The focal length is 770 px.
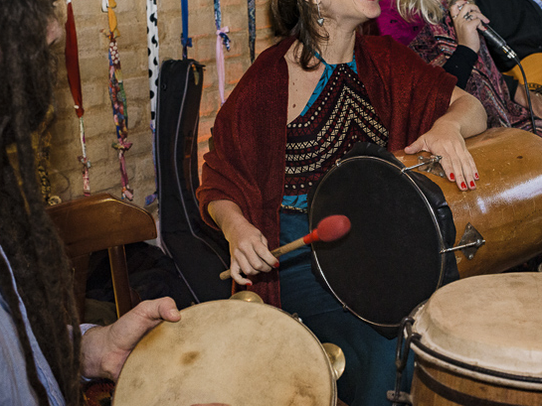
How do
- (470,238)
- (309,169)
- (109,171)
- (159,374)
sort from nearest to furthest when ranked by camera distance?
(159,374) → (470,238) → (309,169) → (109,171)

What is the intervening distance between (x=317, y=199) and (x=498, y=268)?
0.51 metres

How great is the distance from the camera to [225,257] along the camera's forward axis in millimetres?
2464

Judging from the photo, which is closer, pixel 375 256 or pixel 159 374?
pixel 159 374

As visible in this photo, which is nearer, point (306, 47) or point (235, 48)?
point (306, 47)

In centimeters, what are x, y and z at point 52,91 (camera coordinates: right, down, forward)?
(-33, -17, 123)

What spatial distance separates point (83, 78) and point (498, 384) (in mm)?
1820

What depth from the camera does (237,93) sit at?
2.34m

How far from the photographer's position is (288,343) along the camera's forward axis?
1502mm

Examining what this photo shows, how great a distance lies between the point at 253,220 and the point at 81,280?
0.50 meters

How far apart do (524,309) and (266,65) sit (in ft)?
4.06

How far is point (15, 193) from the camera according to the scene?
1.20 metres

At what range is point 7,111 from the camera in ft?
3.60

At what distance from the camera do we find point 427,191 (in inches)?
68.3

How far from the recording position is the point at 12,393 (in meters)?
1.07

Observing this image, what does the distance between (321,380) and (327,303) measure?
0.69 meters

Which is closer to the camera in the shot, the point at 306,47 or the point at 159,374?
the point at 159,374

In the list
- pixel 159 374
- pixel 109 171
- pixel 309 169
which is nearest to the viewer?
pixel 159 374

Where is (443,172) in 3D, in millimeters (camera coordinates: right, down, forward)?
(421, -76, 1850)

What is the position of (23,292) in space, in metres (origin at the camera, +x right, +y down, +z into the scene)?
(-0.37, 0.13, 1.20)

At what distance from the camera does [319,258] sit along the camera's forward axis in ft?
6.72

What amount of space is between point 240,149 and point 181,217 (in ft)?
1.35

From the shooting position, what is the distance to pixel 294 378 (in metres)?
1.46
